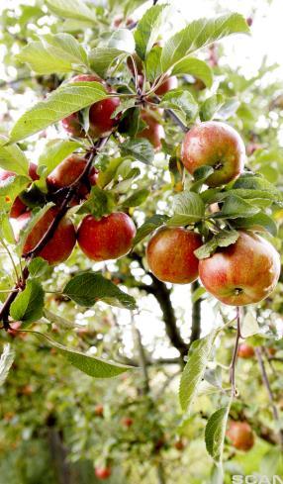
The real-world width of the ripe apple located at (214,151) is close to 7 centimetres.
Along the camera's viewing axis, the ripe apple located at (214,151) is 71 centimetres out.
